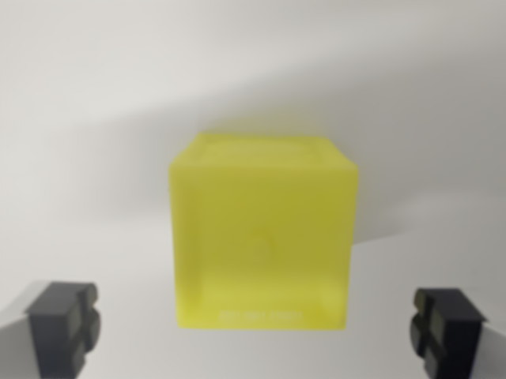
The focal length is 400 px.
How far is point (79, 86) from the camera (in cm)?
15.8
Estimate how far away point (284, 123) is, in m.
0.161
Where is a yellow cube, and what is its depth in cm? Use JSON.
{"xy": [262, 205], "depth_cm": 11.8}
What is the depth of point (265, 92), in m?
0.158
